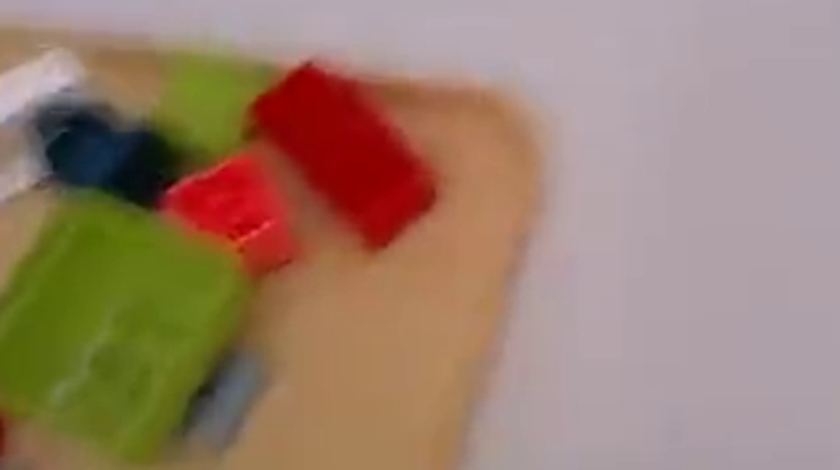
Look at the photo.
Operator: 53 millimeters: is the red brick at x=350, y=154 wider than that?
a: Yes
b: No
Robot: b
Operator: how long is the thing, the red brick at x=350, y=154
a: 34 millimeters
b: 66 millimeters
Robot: b
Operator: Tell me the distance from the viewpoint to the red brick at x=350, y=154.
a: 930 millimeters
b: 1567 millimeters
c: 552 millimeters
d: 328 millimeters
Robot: d
